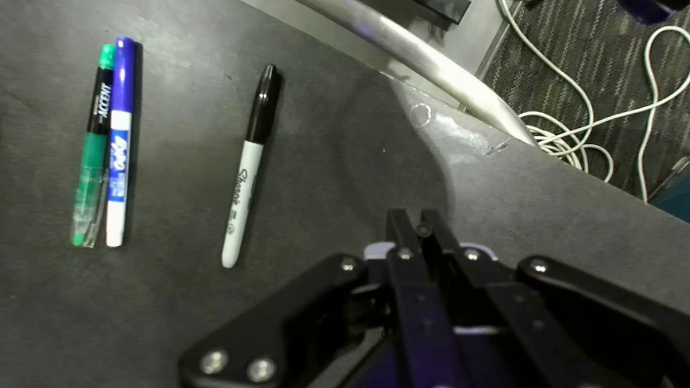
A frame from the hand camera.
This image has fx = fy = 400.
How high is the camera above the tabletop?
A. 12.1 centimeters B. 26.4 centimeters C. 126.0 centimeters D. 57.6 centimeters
B
